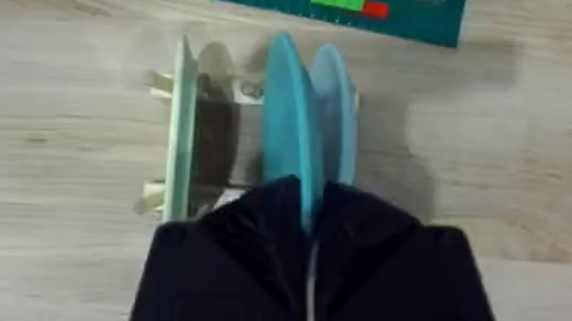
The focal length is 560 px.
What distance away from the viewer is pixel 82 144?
35.3 centimetres

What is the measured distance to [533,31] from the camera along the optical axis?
348mm

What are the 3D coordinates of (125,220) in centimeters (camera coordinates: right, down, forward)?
(-10.1, 3.8, 35.4)

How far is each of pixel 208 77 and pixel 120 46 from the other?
0.062 metres

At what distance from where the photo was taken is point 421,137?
1.151ft

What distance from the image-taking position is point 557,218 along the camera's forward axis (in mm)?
352

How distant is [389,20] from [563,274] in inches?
7.82

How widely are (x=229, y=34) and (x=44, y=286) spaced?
0.648 ft

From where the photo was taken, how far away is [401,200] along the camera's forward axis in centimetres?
35.2

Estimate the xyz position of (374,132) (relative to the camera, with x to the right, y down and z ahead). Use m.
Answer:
(0.056, -0.018, 0.351)

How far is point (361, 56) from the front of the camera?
1.147 ft

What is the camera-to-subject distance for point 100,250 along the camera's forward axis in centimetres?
35.5

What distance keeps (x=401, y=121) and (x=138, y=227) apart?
17.9cm

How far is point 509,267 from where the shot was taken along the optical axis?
35.3cm
